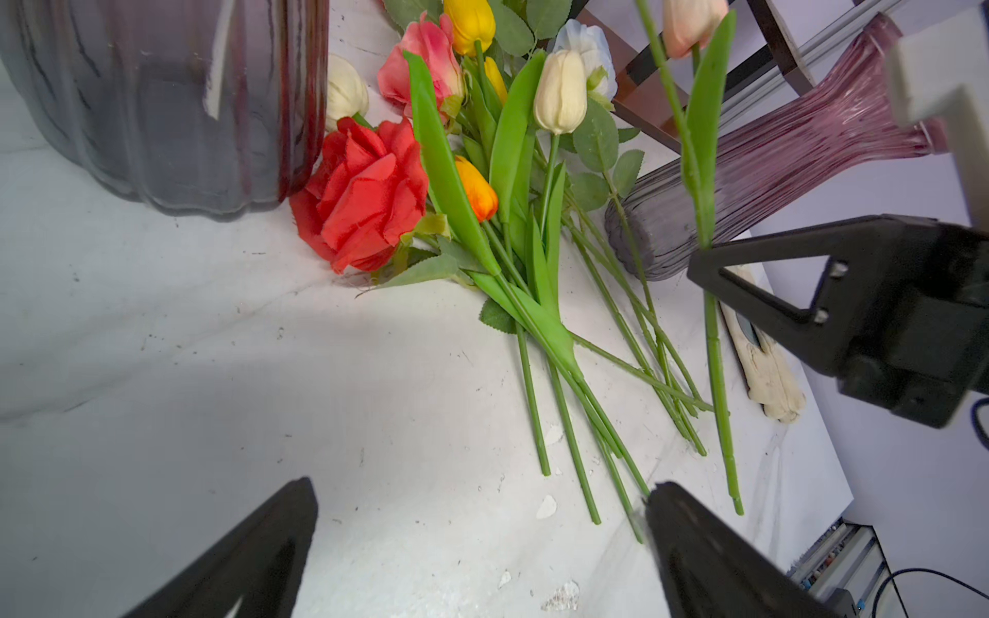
**Question:** wrist camera: gripper needs up or down to point at the yellow tulip at 482,196? Answer in a sentence.
**Answer:** Per the wrist feed, pointing the jaws at the yellow tulip at 482,196 needs a move up.

**Question:** Approach-axis distance from fingertips to the slim ribbed vase at 832,130, please. A rough figure will do. Answer in a sentence.
**Answer:** Moving straight along its axis, the tool tip reaches the level of the slim ribbed vase at 832,130 after 20 cm.

**Question:** which way to nudge the arm for the slim ribbed vase at 832,130, left or right
Answer in a sentence.
**Answer:** To grasp the slim ribbed vase at 832,130, the jaws have to slide right.

**Question:** From fingertips to the green stem at 554,374, what's the distance? A rough figure will do. Answer in a sentence.
**Answer:** The Euclidean distance from the gripper fingertips to the green stem at 554,374 is 17 cm.

**Question:** Tell me the along-axis distance from the gripper's tips to the yellow tulip at 482,196. A rough figure will do. Answer in a sentence.
**Answer:** Moving straight along its axis, the tool tip reaches the level of the yellow tulip at 482,196 after 16 cm.

**Question:** What's the image-vertical offset of the slim ribbed vase at 832,130 from the gripper's line in the wrist camera? A rough figure will do. Answer in a sentence.
**Answer:** The TCP, moving up or down in the tool frame to center on the slim ribbed vase at 832,130, needs to go 8 cm up.

